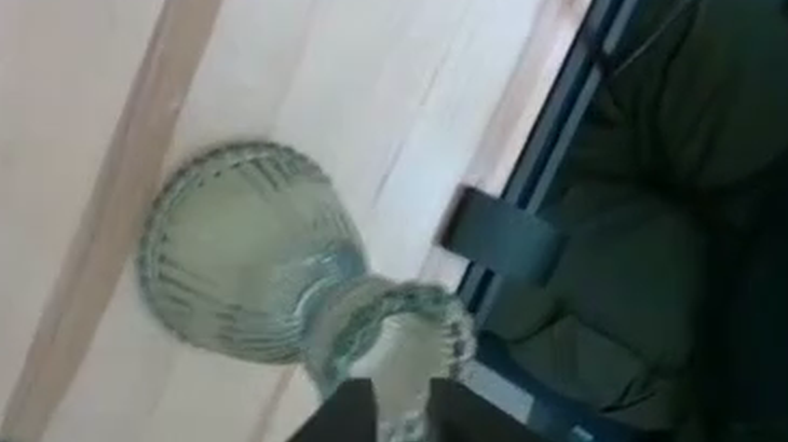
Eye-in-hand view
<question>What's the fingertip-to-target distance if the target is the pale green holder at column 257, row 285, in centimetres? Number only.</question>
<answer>8.8</answer>
